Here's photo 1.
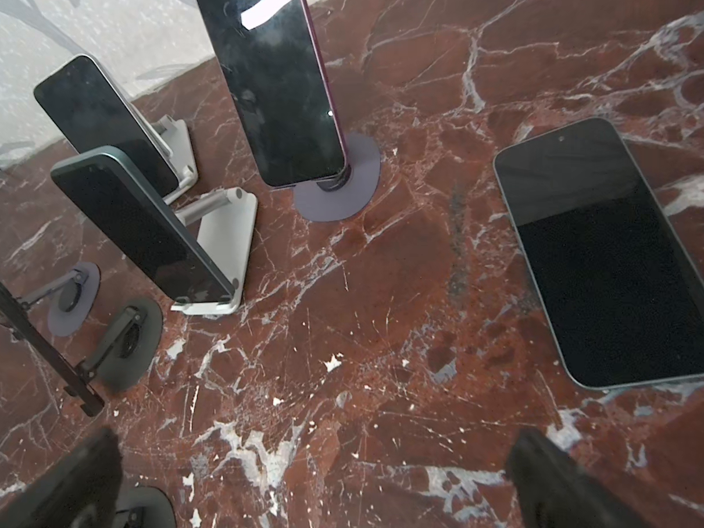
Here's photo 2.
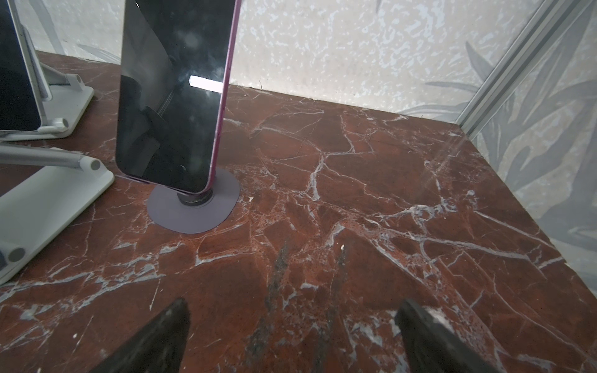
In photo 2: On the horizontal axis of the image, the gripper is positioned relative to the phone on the right.
